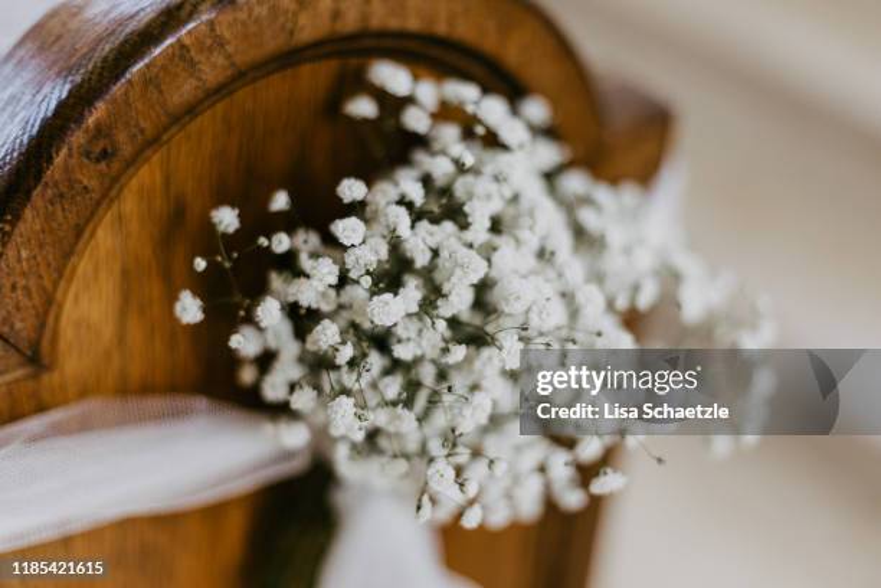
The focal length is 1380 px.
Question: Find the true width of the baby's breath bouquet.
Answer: 0.146 meters

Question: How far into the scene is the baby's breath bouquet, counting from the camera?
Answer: 0.396 meters

